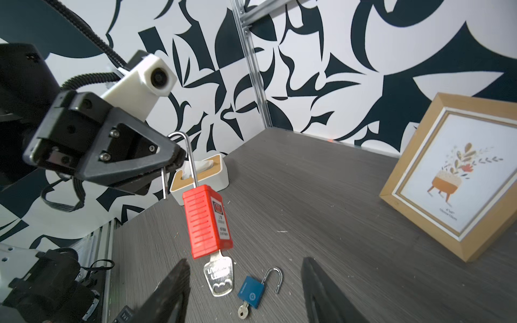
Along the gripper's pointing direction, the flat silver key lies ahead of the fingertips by 0.015 meters.
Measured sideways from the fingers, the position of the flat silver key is 0.017 meters left.
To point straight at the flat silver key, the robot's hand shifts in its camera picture down.
